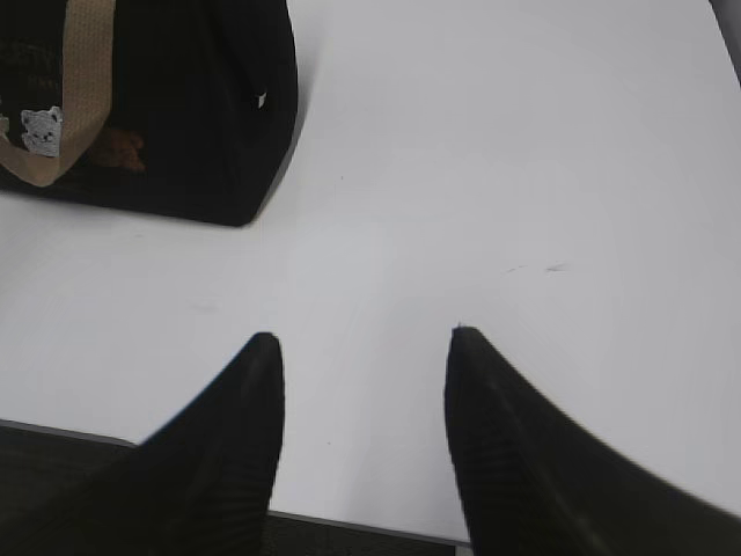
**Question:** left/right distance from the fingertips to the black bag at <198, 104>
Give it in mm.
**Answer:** left by 97 millimetres

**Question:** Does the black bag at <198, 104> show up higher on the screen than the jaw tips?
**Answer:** yes

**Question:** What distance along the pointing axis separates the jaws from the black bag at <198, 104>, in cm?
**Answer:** 25.6 centimetres

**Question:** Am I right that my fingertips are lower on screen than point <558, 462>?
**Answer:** no

